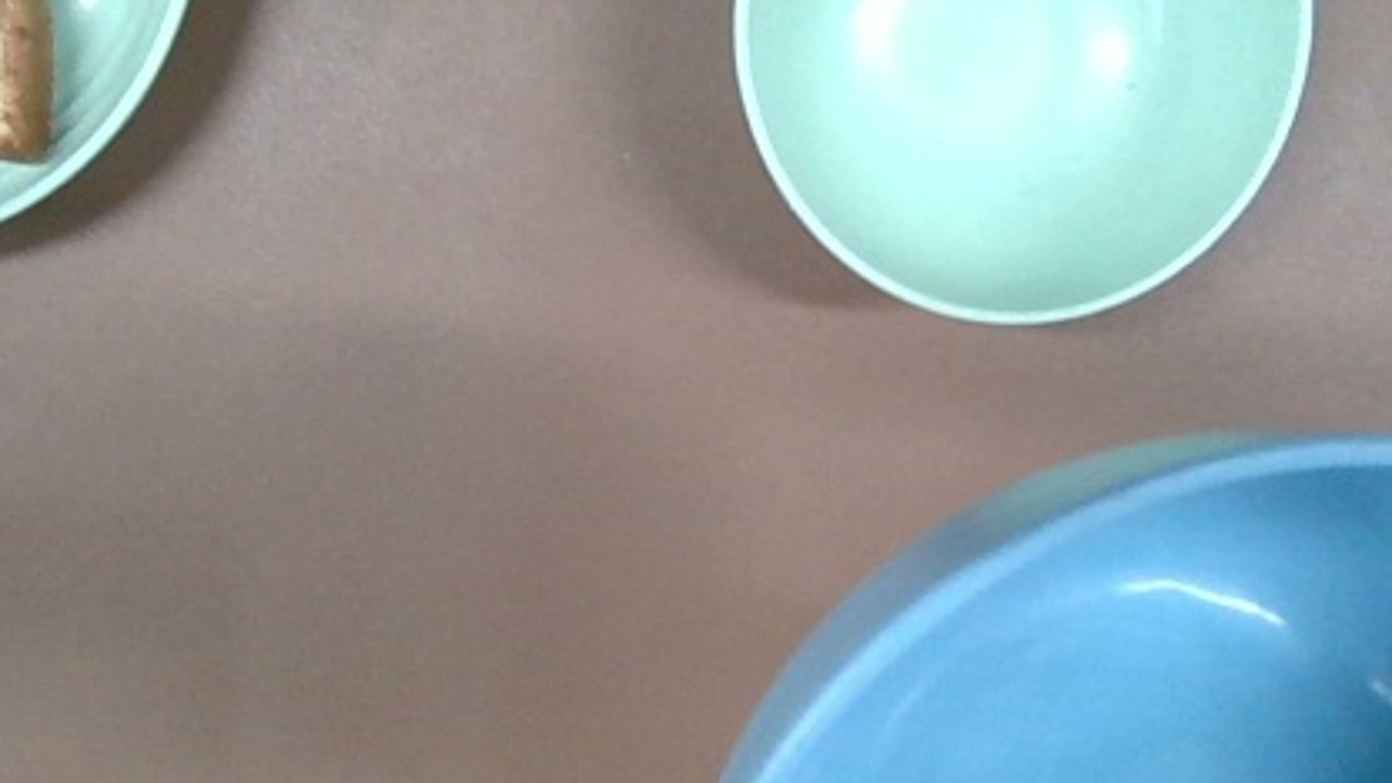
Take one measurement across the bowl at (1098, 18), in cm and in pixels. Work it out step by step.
Real size ≈ 13.4 cm
Edge pixels: (737, 18), (1310, 18)
Apparent size = 1310 − 737 = 573 px
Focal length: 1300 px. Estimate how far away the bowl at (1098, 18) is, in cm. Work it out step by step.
Distance from the camera = focal length × real size / apparent size = 1300 × 13.4 / 573 = 30.4 cm
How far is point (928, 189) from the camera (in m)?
0.341
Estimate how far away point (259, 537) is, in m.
0.370
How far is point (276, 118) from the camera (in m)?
0.346
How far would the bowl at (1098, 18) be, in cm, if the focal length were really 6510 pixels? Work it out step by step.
Distance from the camera = focal length × real size / apparent size = 6510 × 13.4 / 573 = 152.2 cm
